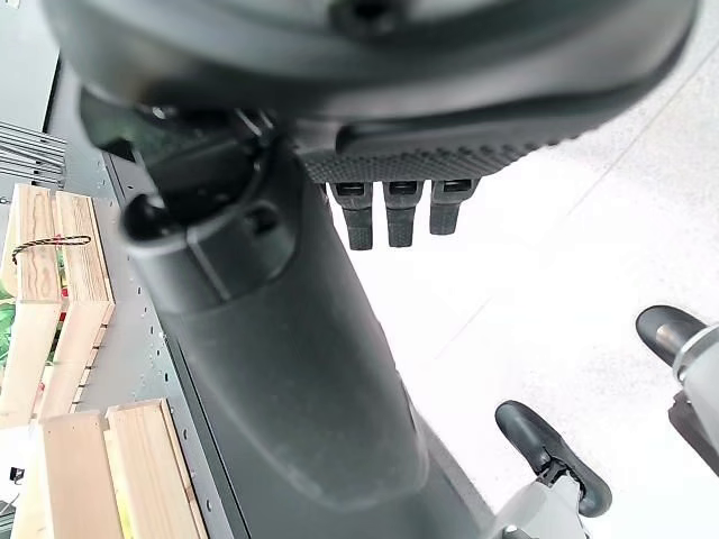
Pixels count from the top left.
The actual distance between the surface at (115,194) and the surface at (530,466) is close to 0.96 metres.
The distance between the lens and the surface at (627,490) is 0.49 metres.
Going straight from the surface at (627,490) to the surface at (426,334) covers 0.38 metres.
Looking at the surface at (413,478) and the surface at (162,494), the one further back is the surface at (162,494).
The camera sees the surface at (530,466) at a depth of 0.55 metres.
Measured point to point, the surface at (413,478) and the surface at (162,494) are 0.43 metres apart.
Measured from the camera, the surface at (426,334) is 0.68 metres away.
